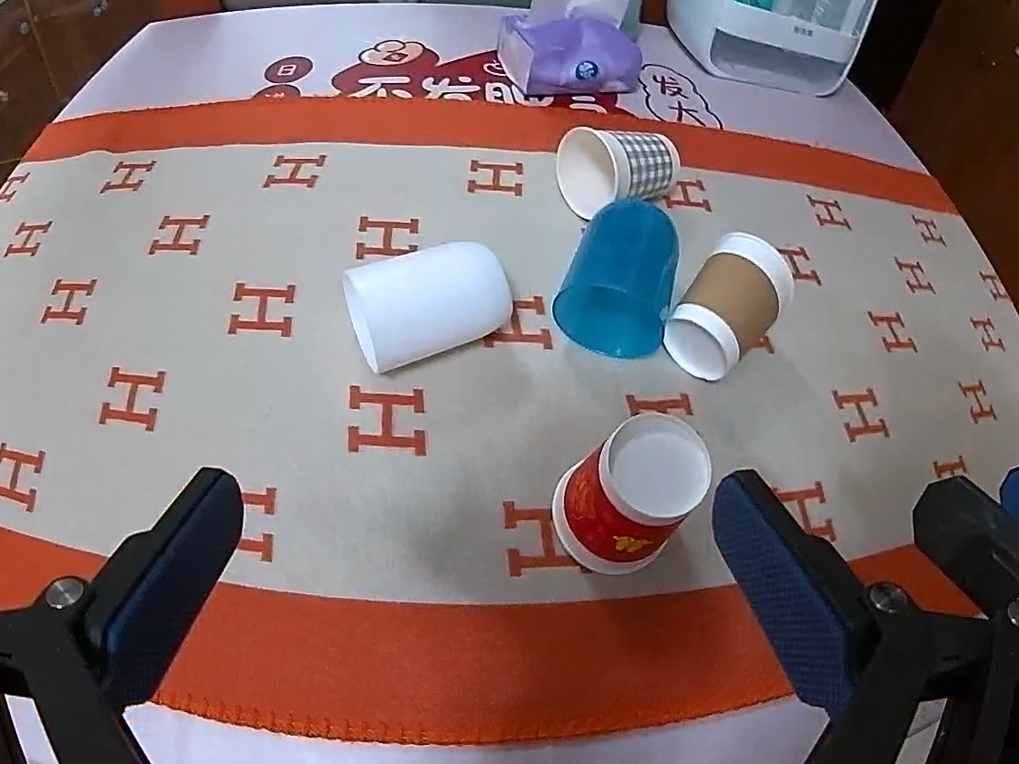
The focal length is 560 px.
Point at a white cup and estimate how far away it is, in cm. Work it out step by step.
Pixel: (420, 304)
Edges: (412, 251), (445, 350)
Size in the image = √((445 − 412)² + (350 − 251)²) = 104 px
True size ≈ 6.2 cm
Distance from the camera = focal length × true size / size in the image = 560 × 6.2 / 104 = 33.4 cm
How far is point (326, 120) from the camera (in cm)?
51.2
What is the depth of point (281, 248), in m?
0.408
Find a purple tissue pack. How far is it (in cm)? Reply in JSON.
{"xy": [562, 57], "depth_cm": 53.2}
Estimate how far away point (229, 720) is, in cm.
21.5
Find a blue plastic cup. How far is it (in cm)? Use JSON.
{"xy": [612, 304], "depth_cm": 33.4}
